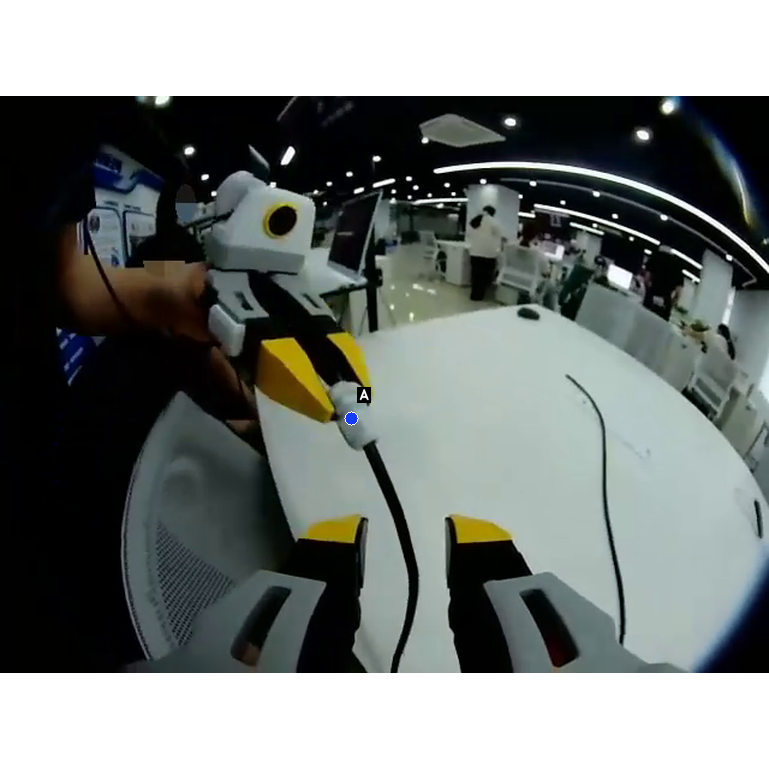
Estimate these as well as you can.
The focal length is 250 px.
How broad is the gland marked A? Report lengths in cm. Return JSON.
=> {"value_cm": 1.6}
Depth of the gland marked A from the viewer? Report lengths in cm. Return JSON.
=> {"value_cm": 11.8}
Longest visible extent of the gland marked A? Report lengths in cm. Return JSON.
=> {"value_cm": 3.3}
